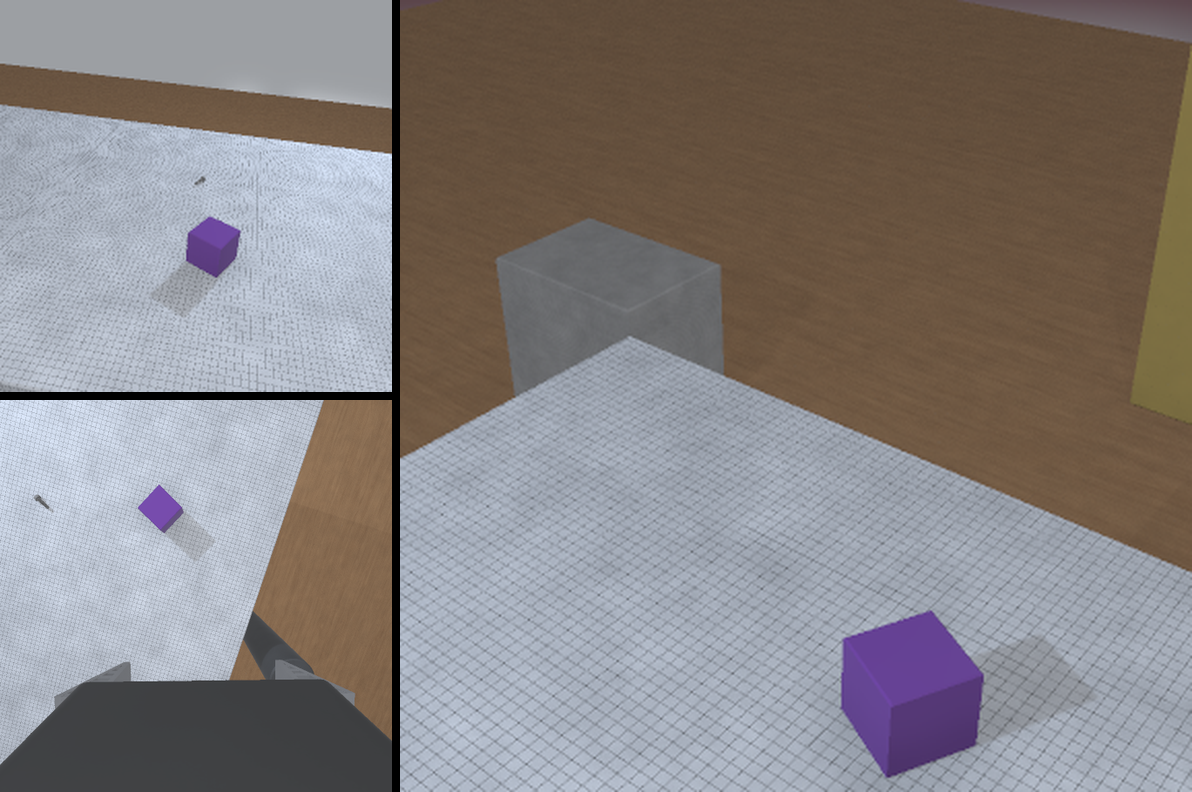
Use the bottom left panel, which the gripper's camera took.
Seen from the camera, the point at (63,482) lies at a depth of 47.5 centimeters.
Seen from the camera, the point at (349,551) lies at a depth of 135.4 centimeters.
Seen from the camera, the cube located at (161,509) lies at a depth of 43.0 centimeters.
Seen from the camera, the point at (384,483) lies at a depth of 130.2 centimeters.
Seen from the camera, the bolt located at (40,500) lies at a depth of 47.3 centimeters.
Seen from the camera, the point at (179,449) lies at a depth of 46.5 centimeters.
